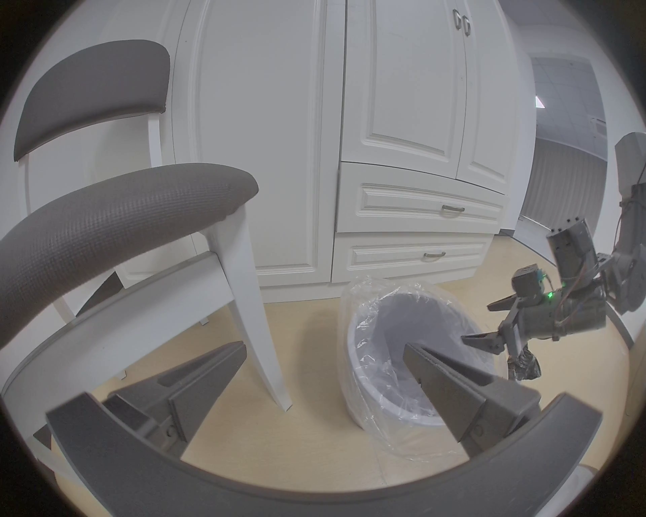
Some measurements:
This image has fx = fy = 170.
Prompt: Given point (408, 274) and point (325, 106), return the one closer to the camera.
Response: Point (325, 106).

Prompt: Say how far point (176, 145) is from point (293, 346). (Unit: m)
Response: 0.593 m.

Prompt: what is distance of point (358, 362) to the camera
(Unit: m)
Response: 0.193 m.

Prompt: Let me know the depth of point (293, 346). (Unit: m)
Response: 0.451 m.

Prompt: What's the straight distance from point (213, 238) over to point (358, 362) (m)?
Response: 0.203 m.

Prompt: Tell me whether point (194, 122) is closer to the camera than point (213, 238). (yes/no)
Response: No.

